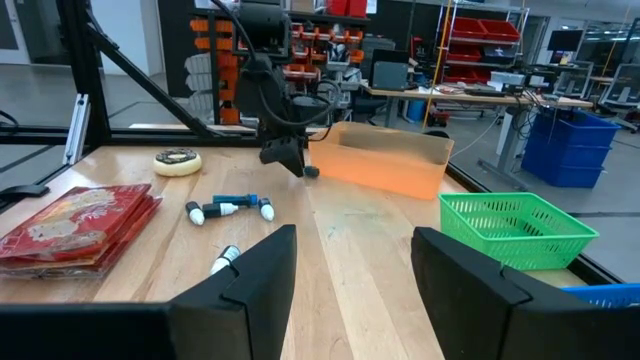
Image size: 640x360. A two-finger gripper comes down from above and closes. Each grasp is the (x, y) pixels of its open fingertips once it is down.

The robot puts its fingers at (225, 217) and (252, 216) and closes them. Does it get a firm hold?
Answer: No

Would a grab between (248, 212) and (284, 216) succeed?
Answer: Yes

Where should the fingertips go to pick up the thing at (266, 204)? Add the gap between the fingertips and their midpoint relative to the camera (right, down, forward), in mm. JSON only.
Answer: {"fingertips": [[252, 212], [277, 210]], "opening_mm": 37, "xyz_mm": [-82, 42, 474]}

